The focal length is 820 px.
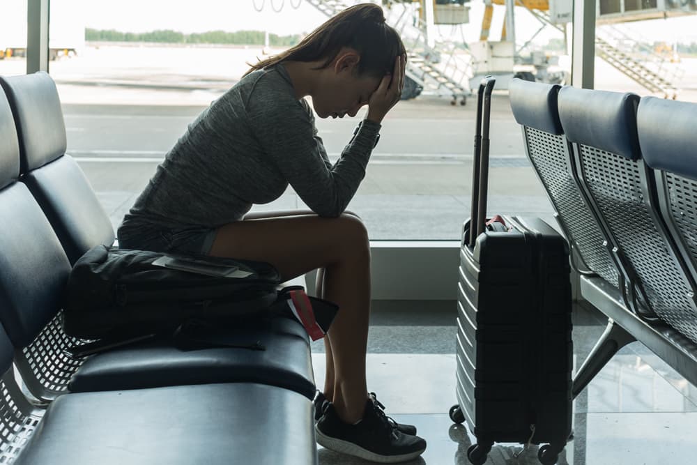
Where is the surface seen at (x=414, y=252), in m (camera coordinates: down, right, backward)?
(0.08, 0.28, -3.52)

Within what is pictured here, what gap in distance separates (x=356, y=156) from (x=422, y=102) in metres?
1.58

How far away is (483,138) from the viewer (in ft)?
6.42

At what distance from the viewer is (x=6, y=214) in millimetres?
1572

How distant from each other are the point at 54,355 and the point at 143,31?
1994 mm

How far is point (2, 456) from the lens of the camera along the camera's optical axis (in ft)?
4.42

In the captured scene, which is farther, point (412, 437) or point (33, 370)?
point (412, 437)

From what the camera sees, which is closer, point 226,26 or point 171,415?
point 171,415

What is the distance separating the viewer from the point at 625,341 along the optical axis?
2219mm

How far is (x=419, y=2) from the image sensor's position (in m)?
3.42

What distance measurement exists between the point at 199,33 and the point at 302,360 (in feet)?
7.34

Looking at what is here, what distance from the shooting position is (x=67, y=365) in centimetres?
177

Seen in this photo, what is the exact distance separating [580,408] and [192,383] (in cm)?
138

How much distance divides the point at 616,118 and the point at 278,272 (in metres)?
0.81

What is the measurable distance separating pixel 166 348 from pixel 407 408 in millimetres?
1005

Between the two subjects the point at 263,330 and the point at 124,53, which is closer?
the point at 263,330

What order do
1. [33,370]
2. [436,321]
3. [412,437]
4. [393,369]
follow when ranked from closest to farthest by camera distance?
[33,370] → [412,437] → [393,369] → [436,321]

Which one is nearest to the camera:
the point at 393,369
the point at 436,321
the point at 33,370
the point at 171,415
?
the point at 171,415

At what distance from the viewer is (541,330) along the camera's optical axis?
190 centimetres

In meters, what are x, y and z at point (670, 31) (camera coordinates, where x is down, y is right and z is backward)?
(-0.85, 1.36, -3.46)

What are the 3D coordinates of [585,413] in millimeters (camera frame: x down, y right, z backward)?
(525, 687, -2361)

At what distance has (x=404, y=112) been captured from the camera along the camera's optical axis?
11.7ft

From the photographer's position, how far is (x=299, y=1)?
11.4 feet
